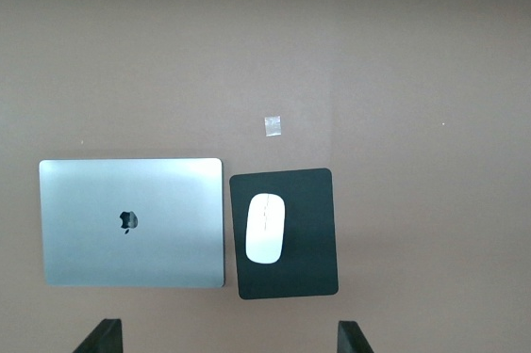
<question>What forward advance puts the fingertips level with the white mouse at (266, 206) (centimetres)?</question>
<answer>41.5 centimetres.</answer>
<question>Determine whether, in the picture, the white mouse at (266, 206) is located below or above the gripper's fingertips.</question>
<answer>Above.</answer>
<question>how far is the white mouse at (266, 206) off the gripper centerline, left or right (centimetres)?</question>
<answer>Right: 2.9 centimetres.</answer>
